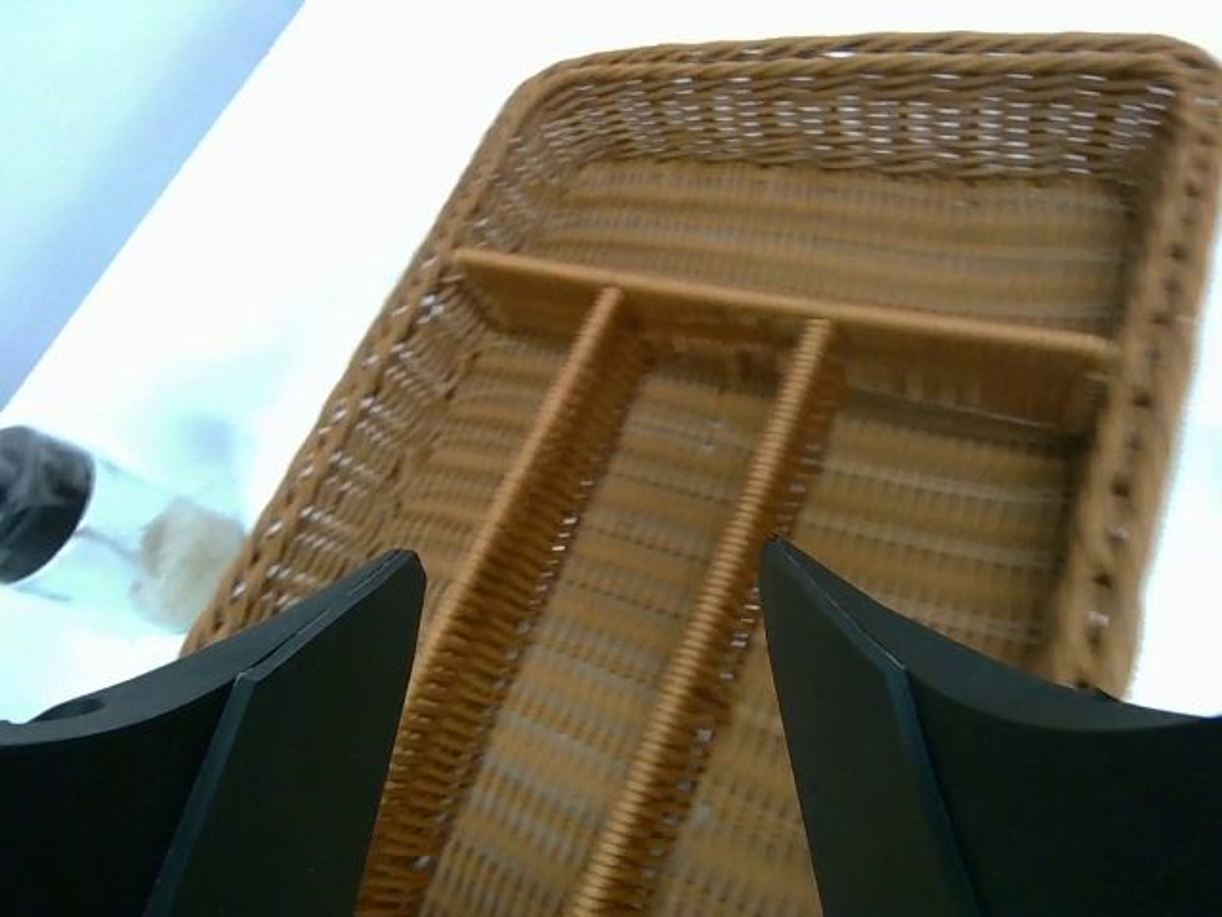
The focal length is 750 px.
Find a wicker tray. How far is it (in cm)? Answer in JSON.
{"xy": [821, 67], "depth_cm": 30.5}
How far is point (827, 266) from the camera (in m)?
0.321
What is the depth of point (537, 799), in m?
0.268
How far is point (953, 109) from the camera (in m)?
0.295
